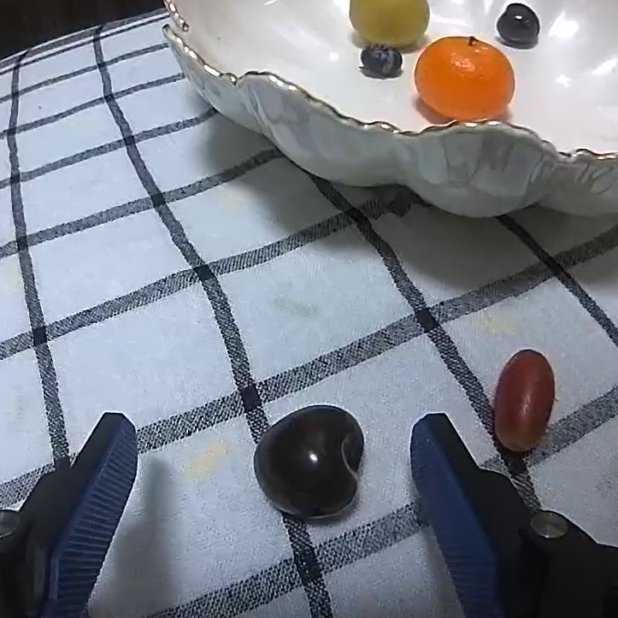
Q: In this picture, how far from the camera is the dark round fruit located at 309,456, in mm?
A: 119
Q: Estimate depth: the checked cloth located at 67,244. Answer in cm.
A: 20.5
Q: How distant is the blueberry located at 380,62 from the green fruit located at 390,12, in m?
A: 0.038
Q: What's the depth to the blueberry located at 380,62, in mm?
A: 255
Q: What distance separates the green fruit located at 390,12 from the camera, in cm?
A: 26.2
